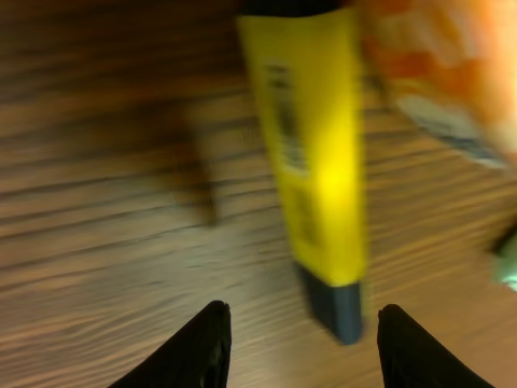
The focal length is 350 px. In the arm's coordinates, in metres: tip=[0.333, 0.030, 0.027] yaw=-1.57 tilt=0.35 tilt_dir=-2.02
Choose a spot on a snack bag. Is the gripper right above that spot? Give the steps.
Snack bag: at (511, 73)
Spot straight below the gripper: (278, 244)
Gap right in the picture ≈ 0.027 m
Gap up in the picture ≈ 0.068 m
Picture right, in the arm's axes = (cos(yaw), sin(yaw)) = (cos(-1.57), sin(-1.57)) = (0.001, -1.000)
Picture up, in the arm's axes = (-sin(yaw), cos(yaw)) = (1.000, 0.001)
Move = gap right * picture right + gap up * picture up = 0.027 * (0.001, -1.000) + 0.068 * (1.000, 0.001) = (0.068, -0.027) m
New position = tip + move = (0.333, 0.030) + (0.068, -0.027) = (0.401, 0.003) m
Distance to move = sqrt(0.068^2 + (-0.027)^2) = 0.073 m
Lined up (within 0.02 m)? 0.073 >= 0.02, so no
